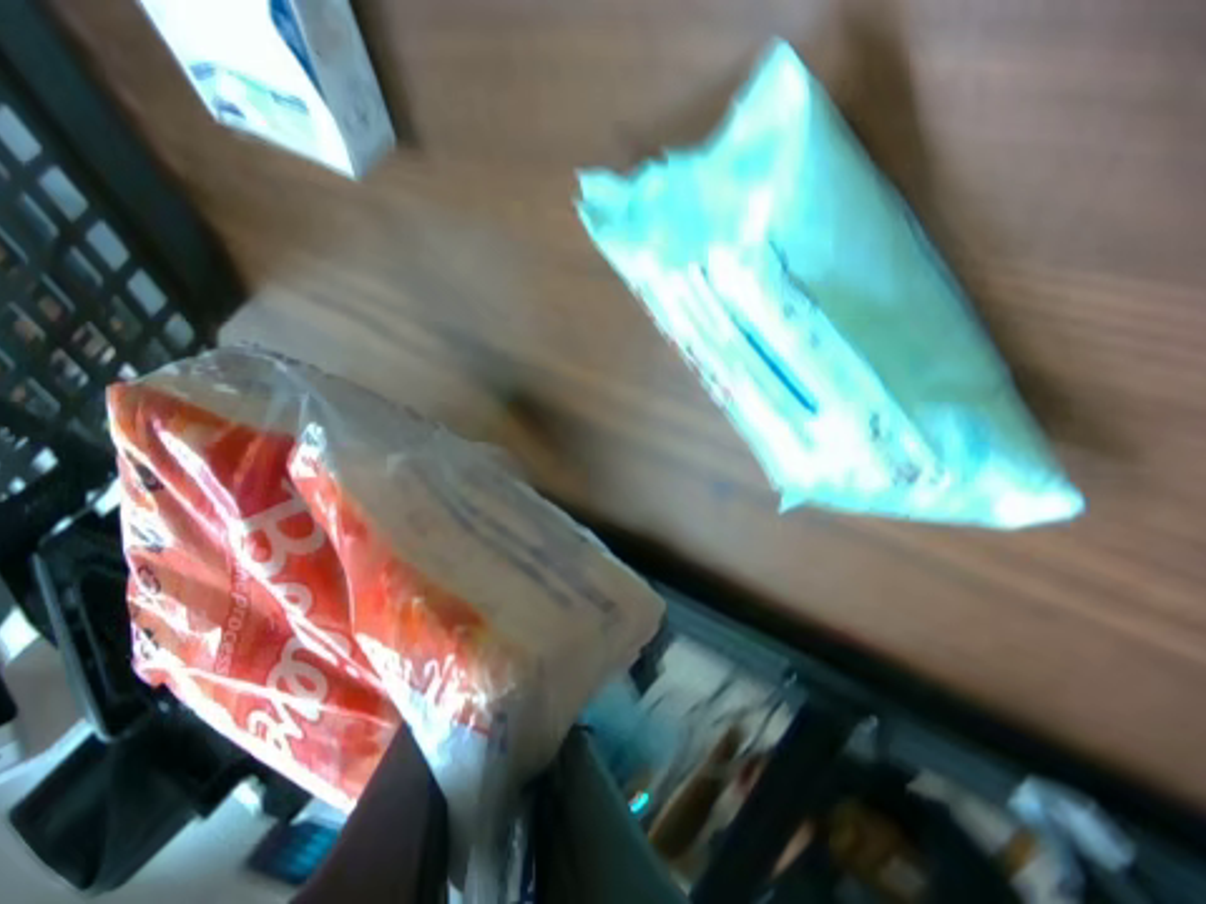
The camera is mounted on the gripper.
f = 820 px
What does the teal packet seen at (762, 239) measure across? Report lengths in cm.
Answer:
6.2 centimetres.
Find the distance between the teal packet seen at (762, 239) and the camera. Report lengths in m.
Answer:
0.175 metres.
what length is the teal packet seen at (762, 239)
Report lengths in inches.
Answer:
4.4 inches.
